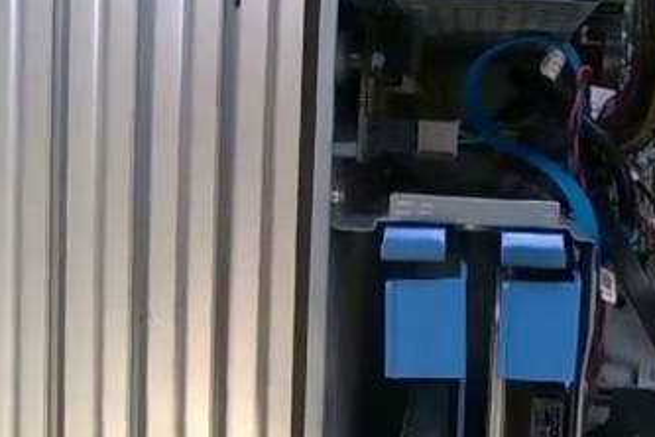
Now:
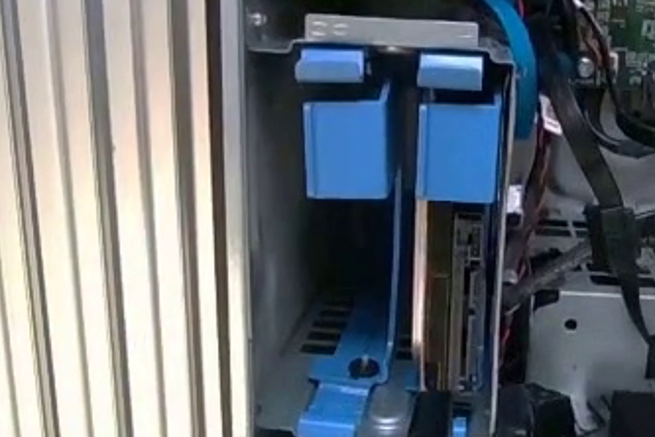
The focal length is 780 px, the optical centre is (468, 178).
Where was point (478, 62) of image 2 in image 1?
[560, 239]
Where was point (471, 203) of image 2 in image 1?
[549, 382]
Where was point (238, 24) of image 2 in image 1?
[328, 204]
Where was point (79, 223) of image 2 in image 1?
[108, 394]
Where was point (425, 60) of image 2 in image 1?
[507, 238]
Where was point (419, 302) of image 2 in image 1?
out of view
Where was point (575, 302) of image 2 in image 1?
out of view
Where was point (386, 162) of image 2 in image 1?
[465, 340]
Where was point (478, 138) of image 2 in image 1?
[560, 315]
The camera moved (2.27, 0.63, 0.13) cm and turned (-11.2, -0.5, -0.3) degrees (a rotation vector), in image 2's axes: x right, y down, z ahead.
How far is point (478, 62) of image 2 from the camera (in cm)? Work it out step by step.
Match in image 1: (560, 239)
Lens distortion: small
With the camera's turn undone = (560, 239) rotated by (11.2, 0.5, 0.3) degrees = (567, 86)
Parallax in x = 567 - 478 = 89 px
Pixels from centre = 567 - 468 = 99 px
Depth = (focal length · move right - pixels from centre · move ahead) / parallax = (780 · 2.27 - 99 · 0.13) / 89 = (1770.6 - 12.87) / 89 = 1757.73 / 89 = 19.7 cm
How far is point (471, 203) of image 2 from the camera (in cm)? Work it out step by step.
Match in image 1: (549, 382)
Lens distortion: small
With the camera's turn undone = (549, 382) rotated by (11.2, 0.5, 0.3) degrees = (553, 226)
Parallax in x = 553 - 471 = 82 px
Pixels from centre = 553 - 468 = 85 px
Depth = (focal length · move right - pixels from centre · move ahead) / parallax = (780 · 2.27 - 85 · 0.13) / 82 = (1770.6 - 11.05) / 82 = 1759.55 / 82 = 21.5 cm
